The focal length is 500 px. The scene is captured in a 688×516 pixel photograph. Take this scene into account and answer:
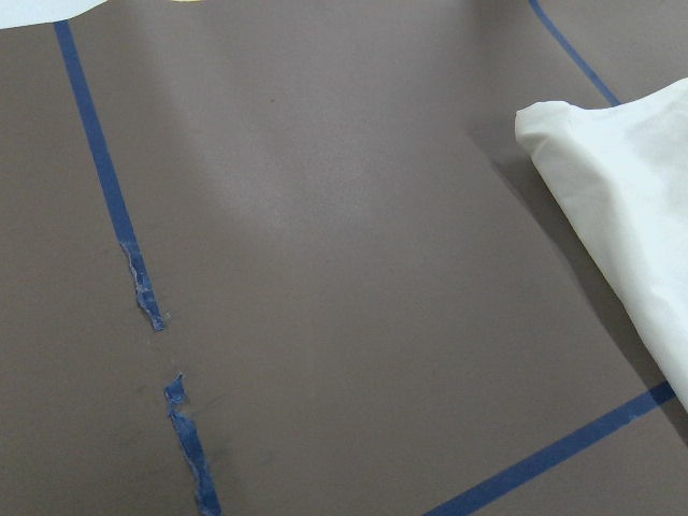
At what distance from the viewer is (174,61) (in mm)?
360

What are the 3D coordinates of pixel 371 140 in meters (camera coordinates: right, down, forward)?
(0.019, -0.086, 0.356)

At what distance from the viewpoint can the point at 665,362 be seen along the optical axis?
298 millimetres

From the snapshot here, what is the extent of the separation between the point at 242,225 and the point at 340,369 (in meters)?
0.107

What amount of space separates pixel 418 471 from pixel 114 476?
148mm

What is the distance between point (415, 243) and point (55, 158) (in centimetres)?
23.0

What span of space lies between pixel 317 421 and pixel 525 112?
25.1 centimetres

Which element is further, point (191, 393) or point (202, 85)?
point (202, 85)

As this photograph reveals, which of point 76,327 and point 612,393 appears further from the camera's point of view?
point 612,393

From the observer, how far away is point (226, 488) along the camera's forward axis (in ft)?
0.786

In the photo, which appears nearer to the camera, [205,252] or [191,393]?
[191,393]

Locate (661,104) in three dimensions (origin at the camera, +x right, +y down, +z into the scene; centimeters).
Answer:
(27.3, -13.5, 42.9)

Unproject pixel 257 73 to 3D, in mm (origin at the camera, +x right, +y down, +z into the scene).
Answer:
(-64, -138, 368)

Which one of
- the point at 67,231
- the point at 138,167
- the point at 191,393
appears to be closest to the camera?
the point at 191,393

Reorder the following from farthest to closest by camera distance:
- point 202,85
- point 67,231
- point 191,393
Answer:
1. point 202,85
2. point 67,231
3. point 191,393

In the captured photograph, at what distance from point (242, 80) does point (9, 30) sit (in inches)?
6.49

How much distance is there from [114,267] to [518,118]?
281 mm

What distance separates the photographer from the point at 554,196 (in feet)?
1.167

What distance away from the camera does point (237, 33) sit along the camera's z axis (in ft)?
1.259

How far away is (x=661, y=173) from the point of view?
0.391 metres

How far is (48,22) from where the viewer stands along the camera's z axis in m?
0.358

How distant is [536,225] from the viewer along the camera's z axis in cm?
34.6

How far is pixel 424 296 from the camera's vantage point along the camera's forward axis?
11.99 inches
